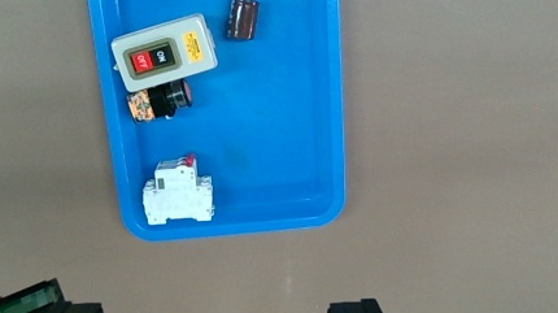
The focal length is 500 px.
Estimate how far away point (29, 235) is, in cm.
62.0
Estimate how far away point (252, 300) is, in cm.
65.8
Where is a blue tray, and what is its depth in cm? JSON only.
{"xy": [262, 126], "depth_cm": 59.6}
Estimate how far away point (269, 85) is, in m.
0.582
